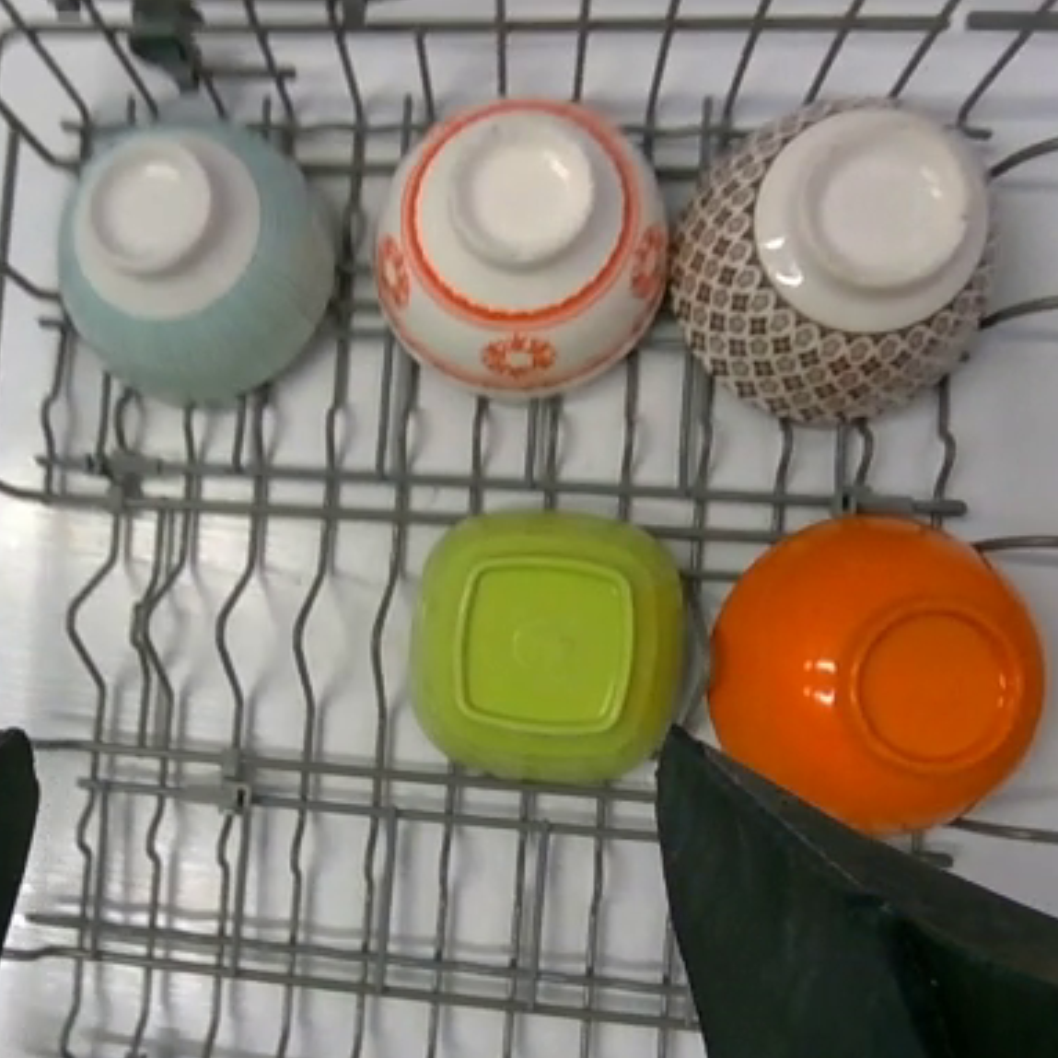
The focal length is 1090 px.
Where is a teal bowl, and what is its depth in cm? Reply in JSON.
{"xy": [200, 263], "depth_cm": 38.5}
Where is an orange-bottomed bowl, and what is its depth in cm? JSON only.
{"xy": [874, 650], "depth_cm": 34.4}
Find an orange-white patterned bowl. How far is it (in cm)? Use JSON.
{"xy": [526, 230], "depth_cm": 36.1}
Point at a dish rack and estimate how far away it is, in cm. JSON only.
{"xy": [341, 1023], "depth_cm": 42.7}
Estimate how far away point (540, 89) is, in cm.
43.0
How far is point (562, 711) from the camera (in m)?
0.371
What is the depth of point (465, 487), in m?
0.430
